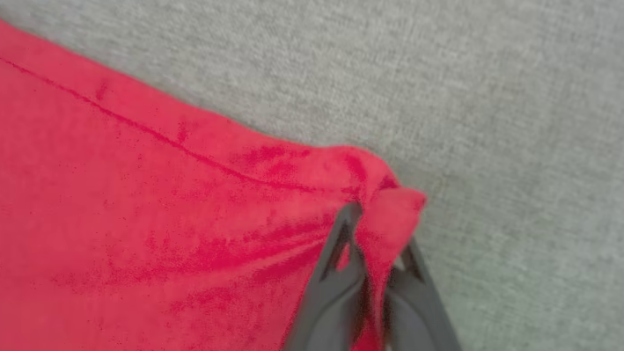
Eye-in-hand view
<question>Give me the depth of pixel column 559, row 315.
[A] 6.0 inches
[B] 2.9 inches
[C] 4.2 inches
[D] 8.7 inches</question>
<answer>C</answer>
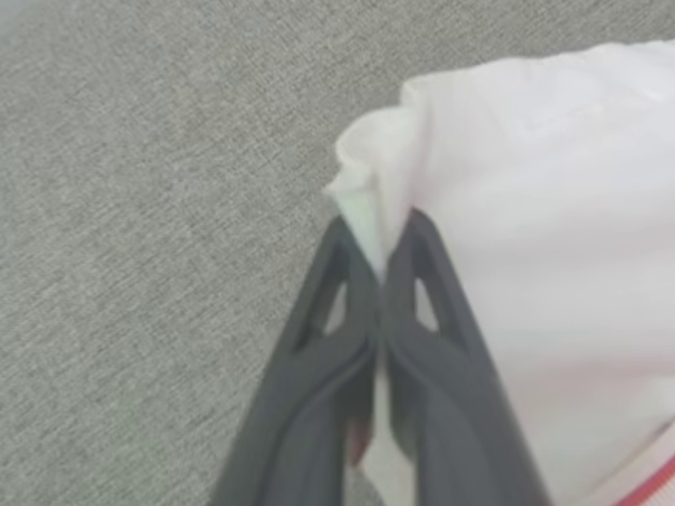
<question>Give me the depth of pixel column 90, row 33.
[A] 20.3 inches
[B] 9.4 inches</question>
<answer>B</answer>
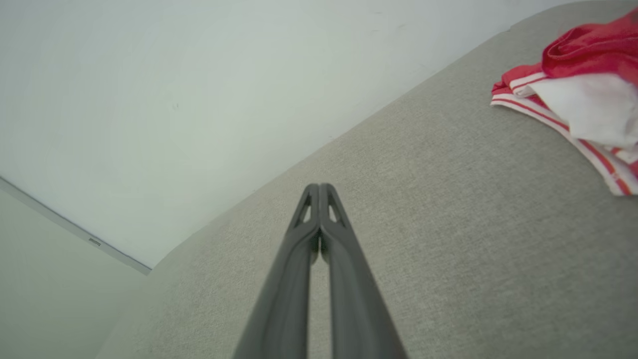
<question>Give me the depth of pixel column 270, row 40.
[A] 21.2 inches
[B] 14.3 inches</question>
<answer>A</answer>
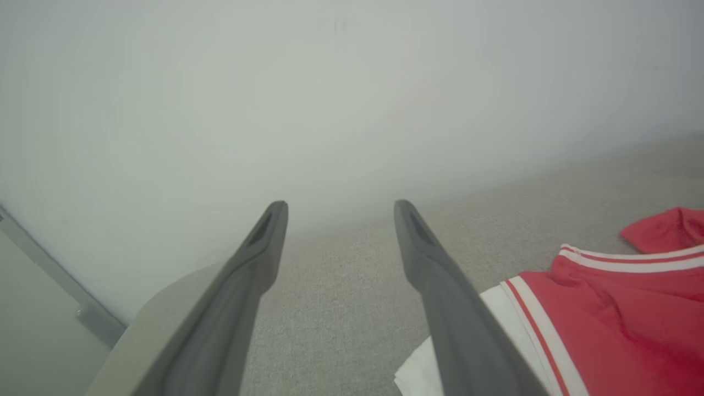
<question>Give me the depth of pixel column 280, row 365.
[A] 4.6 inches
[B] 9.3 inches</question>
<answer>B</answer>
